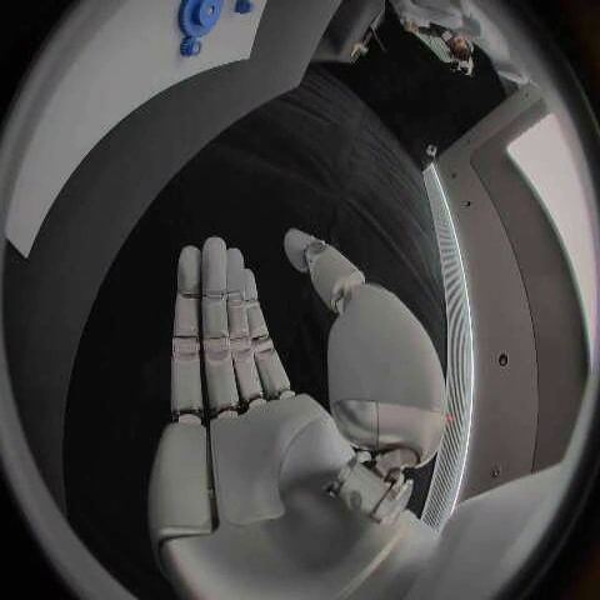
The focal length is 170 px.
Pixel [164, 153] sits 169 millimeters from the camera.
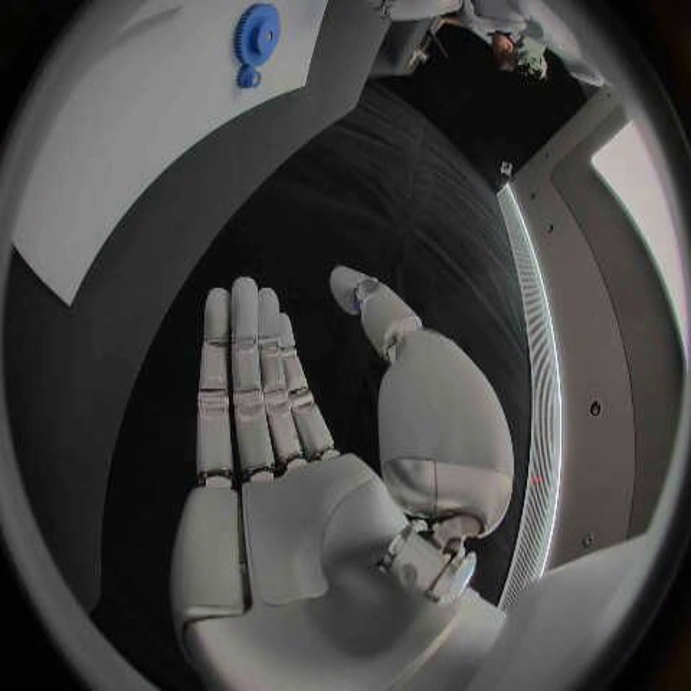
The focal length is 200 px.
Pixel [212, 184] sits 184 millimeters from the camera.
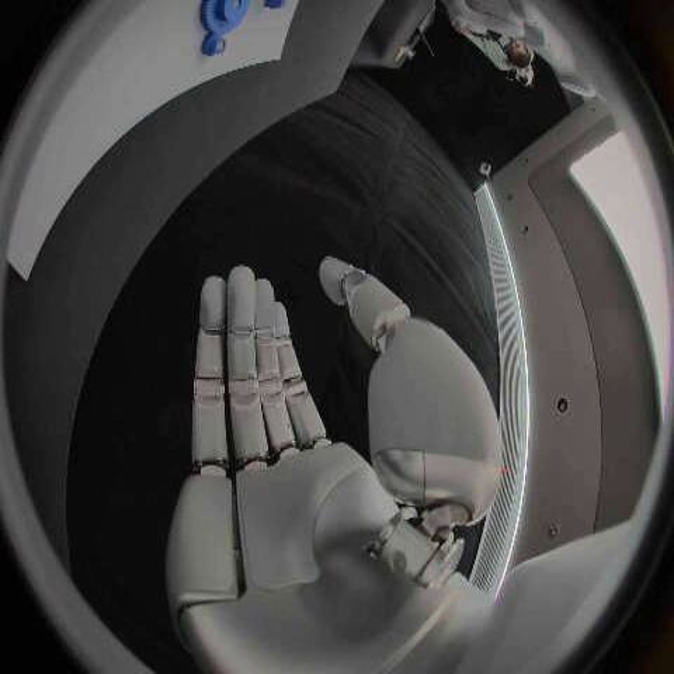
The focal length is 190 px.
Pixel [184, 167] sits 170 millimeters from the camera.
